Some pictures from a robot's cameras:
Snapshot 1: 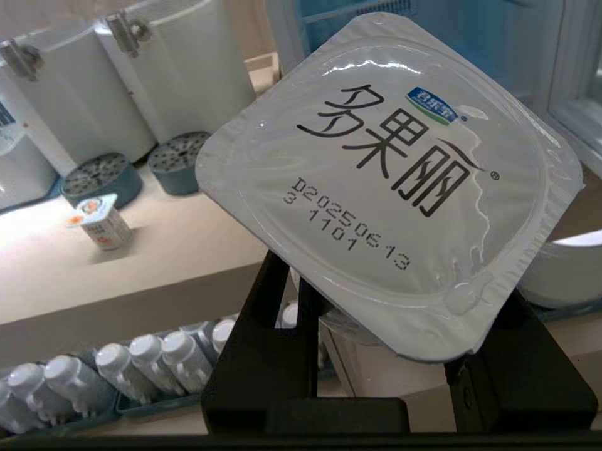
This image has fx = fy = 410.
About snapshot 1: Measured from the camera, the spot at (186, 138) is 28.9 inches away.
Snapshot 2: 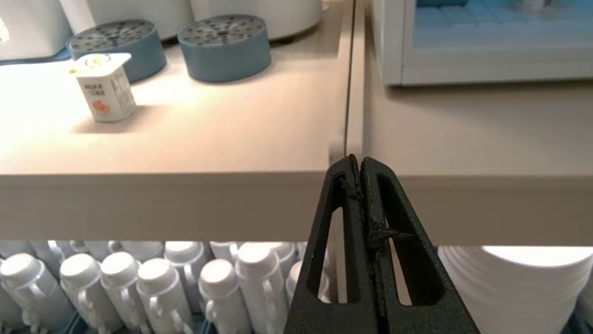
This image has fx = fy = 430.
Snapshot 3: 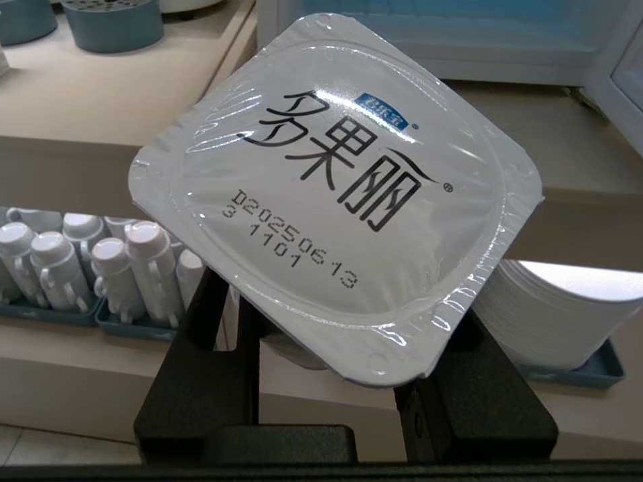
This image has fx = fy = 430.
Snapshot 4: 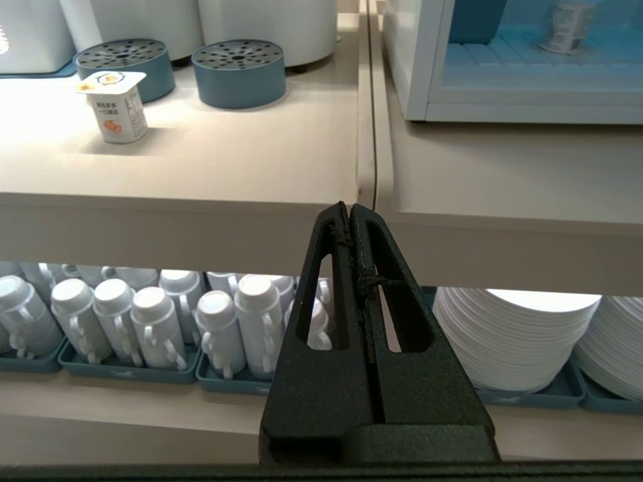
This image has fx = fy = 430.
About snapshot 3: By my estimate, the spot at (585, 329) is 27.7 inches from the camera.
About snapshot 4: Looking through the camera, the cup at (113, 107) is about 17.8 inches away.
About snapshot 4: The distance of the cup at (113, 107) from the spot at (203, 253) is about 7.1 inches.
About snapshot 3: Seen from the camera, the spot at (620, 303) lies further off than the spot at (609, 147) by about 8.6 inches.
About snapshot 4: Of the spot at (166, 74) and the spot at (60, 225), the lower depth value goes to the spot at (60, 225).
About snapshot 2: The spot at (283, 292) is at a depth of 28.0 inches.
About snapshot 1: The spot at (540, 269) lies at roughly 31.4 inches from the camera.
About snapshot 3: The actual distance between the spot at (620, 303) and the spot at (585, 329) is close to 2.9 inches.
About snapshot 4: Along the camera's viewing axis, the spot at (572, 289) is 17.3 inches out.
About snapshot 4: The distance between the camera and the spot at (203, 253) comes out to 17.5 inches.
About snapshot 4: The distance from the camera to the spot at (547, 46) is 21.0 inches.
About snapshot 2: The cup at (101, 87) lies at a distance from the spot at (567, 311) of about 29.6 inches.
